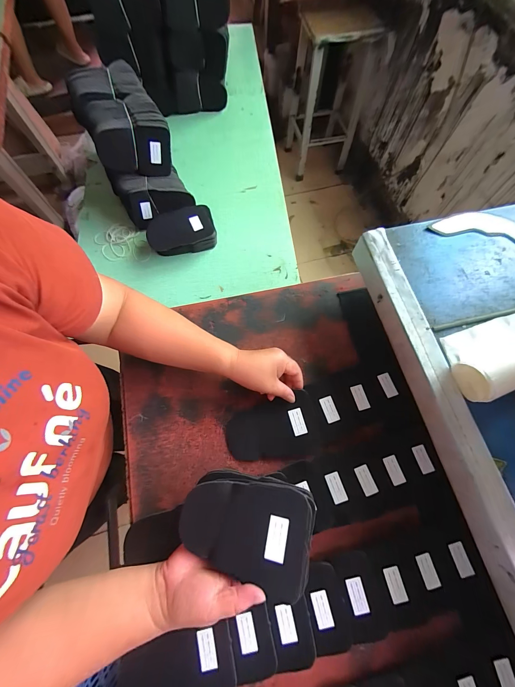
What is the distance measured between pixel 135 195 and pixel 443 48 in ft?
4.36

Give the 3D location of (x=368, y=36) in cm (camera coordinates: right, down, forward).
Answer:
(46.8, -129.4, 114.6)

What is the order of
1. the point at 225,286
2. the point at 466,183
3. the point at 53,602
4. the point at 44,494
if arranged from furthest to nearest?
the point at 466,183, the point at 225,286, the point at 53,602, the point at 44,494

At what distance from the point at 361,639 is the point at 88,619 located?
33.3cm

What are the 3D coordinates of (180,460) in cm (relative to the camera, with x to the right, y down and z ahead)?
(-12.3, 18.7, 43.4)

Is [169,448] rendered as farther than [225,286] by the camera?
No

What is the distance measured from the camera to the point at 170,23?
2.081 feet

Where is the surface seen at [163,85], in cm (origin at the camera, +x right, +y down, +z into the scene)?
(-25.8, -70.6, 74.4)

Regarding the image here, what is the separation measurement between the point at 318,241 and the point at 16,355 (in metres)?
1.58

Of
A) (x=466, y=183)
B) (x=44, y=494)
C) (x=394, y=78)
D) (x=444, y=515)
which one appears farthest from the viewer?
(x=394, y=78)

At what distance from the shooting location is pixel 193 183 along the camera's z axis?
74.1 centimetres

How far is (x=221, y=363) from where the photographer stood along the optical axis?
406mm

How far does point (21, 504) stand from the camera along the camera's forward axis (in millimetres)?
224

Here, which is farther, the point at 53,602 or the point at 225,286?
the point at 225,286

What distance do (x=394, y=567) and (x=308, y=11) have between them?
188.6 centimetres

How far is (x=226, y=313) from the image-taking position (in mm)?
521

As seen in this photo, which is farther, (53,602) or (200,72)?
(200,72)

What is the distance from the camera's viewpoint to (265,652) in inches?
13.57

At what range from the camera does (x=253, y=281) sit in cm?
63.9

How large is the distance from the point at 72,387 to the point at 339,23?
1778 millimetres

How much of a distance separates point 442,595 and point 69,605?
1.519 feet

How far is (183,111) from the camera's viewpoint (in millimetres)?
808

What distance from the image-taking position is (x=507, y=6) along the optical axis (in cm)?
82.5
